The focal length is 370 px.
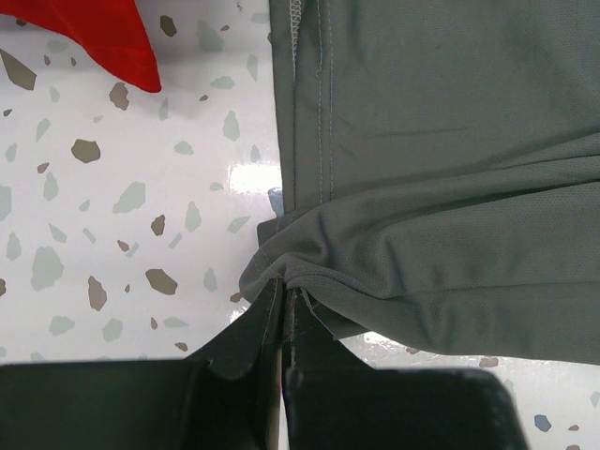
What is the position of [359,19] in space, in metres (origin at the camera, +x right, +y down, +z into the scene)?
(0.030, -0.116, 0.202)

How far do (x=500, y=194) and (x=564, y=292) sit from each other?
61 mm

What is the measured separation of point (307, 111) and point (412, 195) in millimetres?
75

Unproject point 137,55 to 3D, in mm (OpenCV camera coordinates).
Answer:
(-77, -78, 164)

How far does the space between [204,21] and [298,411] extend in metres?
0.233

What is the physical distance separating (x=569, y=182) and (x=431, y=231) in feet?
0.246

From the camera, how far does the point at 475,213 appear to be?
19.0 cm

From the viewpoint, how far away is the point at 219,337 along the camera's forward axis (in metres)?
0.090

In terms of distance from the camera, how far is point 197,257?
0.213 m

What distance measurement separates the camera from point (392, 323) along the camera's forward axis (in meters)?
0.193

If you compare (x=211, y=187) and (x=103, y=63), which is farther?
(x=211, y=187)

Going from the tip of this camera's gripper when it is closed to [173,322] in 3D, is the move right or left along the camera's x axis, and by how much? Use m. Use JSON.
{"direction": "left", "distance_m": 0.070}

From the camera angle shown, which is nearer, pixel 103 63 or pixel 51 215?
pixel 103 63

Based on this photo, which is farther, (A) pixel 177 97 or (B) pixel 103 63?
(A) pixel 177 97

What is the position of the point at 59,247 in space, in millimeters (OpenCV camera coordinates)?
(-151, 12, 222)

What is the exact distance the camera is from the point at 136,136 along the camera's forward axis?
0.216 meters

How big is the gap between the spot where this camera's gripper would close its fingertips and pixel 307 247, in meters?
0.057

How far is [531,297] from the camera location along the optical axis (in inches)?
7.50

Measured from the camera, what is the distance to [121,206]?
0.218 metres

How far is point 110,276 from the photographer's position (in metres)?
0.219

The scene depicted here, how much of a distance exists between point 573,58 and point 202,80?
0.202m

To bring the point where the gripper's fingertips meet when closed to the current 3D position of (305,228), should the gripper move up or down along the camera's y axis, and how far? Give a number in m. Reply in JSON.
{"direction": "up", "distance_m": 0.024}

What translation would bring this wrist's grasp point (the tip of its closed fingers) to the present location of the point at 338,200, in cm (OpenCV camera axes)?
(2.6, -4.0, 5.2)

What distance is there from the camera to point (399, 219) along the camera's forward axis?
20.1 cm

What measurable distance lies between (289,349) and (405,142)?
0.152 m
